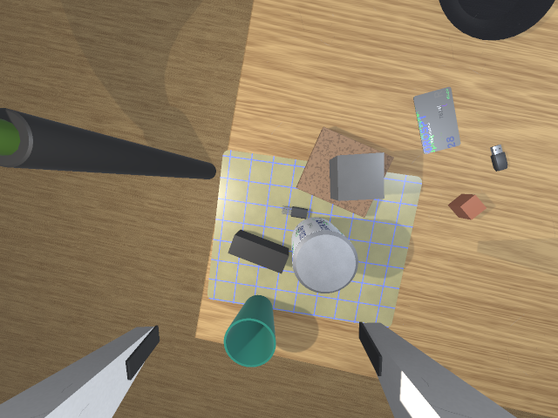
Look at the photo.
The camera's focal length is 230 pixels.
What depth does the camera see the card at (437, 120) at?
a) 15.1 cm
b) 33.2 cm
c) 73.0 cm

b)

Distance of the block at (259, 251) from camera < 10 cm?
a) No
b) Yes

a)

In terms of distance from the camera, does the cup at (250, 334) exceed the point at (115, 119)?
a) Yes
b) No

b)

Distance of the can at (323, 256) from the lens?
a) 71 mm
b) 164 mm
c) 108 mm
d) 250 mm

d)

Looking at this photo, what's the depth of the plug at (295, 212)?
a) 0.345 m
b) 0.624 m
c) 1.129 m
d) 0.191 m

a)

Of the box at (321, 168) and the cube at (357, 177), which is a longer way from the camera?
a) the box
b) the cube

a)

